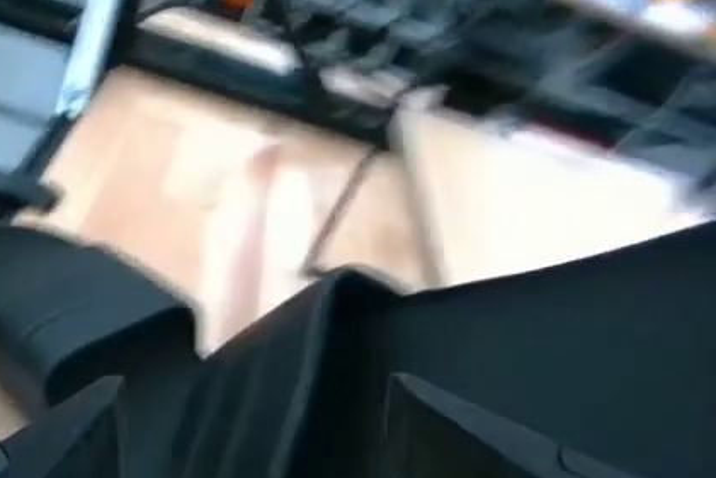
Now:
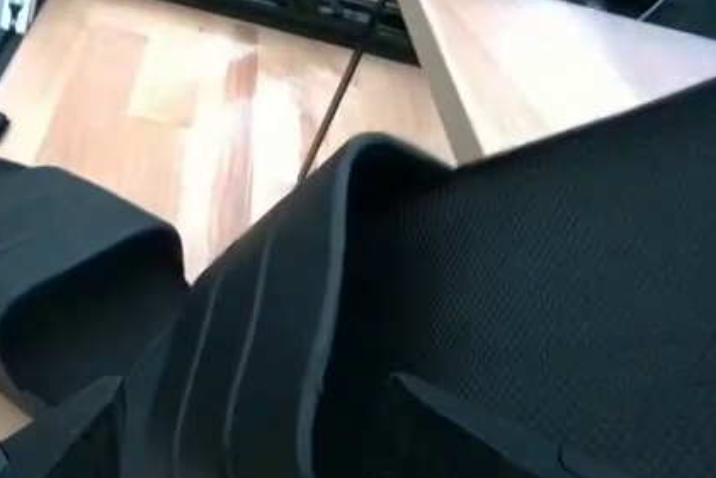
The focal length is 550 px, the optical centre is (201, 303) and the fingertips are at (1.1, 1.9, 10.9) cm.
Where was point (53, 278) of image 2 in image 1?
[94, 342]
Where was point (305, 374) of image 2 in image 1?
[281, 430]
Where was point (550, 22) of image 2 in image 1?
[525, 164]
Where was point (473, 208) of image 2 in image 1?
[426, 324]
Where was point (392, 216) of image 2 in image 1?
[363, 323]
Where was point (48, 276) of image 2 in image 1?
[90, 341]
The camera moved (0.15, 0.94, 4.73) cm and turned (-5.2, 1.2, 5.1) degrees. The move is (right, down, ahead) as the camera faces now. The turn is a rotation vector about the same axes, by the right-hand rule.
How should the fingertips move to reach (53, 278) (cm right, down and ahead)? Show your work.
In image 1: (94, 342)
Lens distortion: small
Corrected for the turn = (94, 342) rotated by (5.2, -1.2, -5.1) degrees = (84, 302)
Shift in x = 84 - 53 = 31 px
Pixels from centre = 84 - 201 = -117 px
Depth = (focal length * move right - pixels from centre * move ahead) / shift = (550 * 0.15 - (-117) * 4.73) / 31 = (82.5 - (-553.41)) / 31 = 635.91 / 31 = 20.5 cm
Right of the camera = (x - centre x) * depth / focal length = (53 - 201) * 20.5 / 550 = -5.5 cm
Down from the camera = (y - centre y) * depth / focal length = (278 - 303) * 20.5 / 550 = -0.9 cm
Offset = (right, down, depth) - fingertips = (-5.5, -0.9, 20.5) - (1.1, 1.9, 10.9) = (-6.6, -2.8, 9.6) cm
Is that point where the fingertips would close? no
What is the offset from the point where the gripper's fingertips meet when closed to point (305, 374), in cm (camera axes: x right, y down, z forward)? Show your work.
In image 1: (281, 430)
Lens distortion: small
Corrected for the turn = (281, 430) rotated by (5.2, -1.2, -5.1) degrees = (277, 371)
Shift in x = 277 - 305 = -28 px
Pixels from centre = 277 - 201 = 76 px
Depth = (focal length * move right - pixels from centre * move ahead) / shift = (550 * 0.15 - 76 * 4.73) / (-28) = (82.5 - 359.48) / (-28) = -276.98 / (-28) = 9.9 cm
Right of the camera = (x - centre x) * depth / focal length = (305 - 201) * 9.9 / 550 = 1.9 cm
Down from the camera = (y - centre y) * depth / focal length = (374 - 303) * 9.9 / 550 = 1.3 cm
Offset = (right, down, depth) - fingertips = (1.9, 1.3, 9.9) - (1.1, 1.9, 10.9) = (0.8, -0.6, -1.0) cm
Is that point where the fingertips would close? yes
